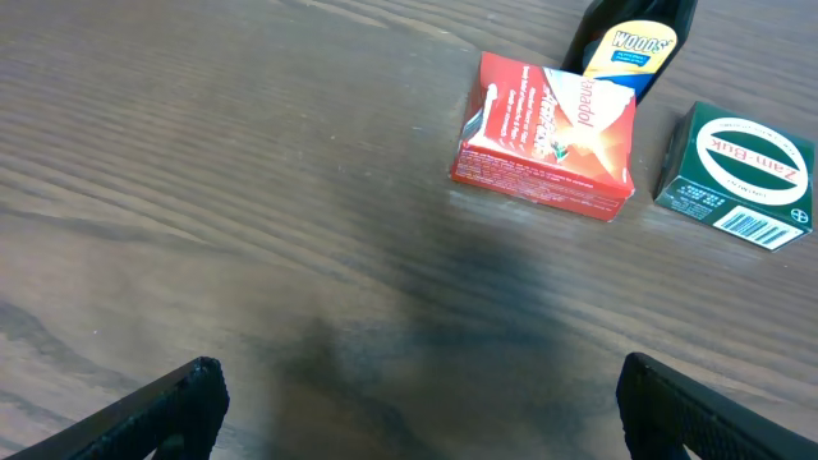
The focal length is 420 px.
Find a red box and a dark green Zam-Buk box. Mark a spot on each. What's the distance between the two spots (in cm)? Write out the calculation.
Red box: pixel (543, 151), depth ~ 19.8 cm
Dark green Zam-Buk box: pixel (736, 170), depth ~ 20.8 cm
Difference in the image plane ~ 10.2 cm
Depth difference = 20.8 - 19.8 = 1.0 cm
Distance = sqrt(difference in the image plane**2 + depth difference**2) = sqrt(10.2**2 + 1.0**2) = 10.2 cm
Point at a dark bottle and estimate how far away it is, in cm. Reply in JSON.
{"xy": [632, 32], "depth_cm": 20.2}
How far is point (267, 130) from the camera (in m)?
0.232
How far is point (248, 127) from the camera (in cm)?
23.2
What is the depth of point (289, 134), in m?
0.232
